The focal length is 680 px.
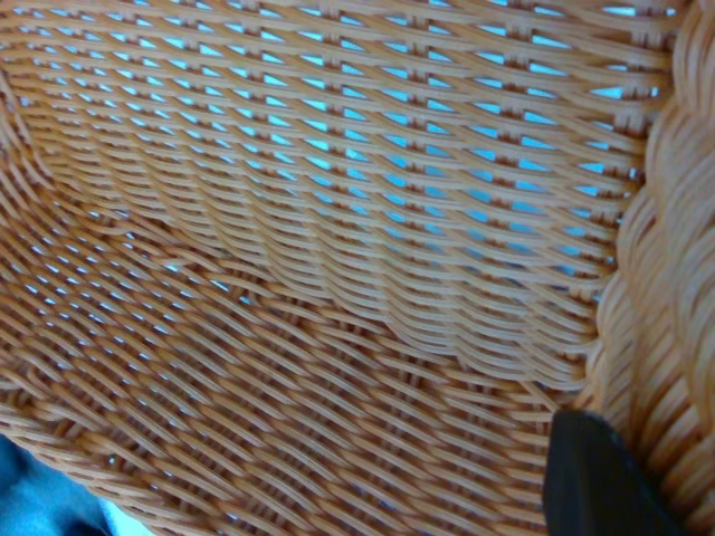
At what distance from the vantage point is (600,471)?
10.0cm
